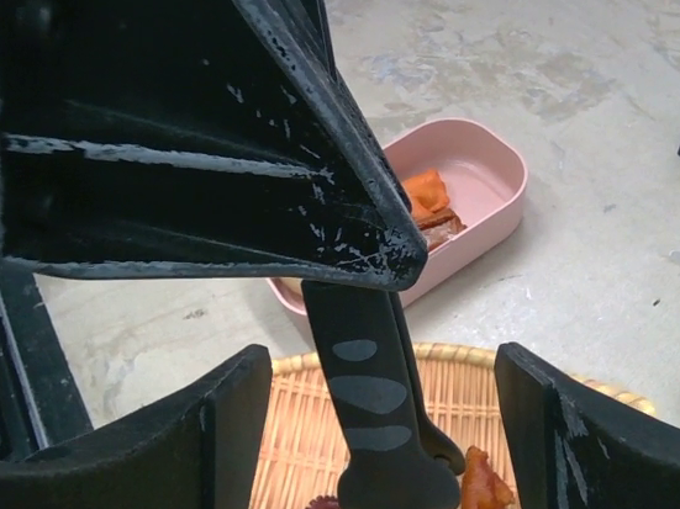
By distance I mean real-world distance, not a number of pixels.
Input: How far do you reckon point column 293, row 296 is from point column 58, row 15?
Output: 28.0 centimeters
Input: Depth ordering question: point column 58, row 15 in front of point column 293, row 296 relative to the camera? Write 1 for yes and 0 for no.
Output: 1
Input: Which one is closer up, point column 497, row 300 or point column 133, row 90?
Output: point column 133, row 90
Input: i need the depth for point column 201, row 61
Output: 8.7 centimeters
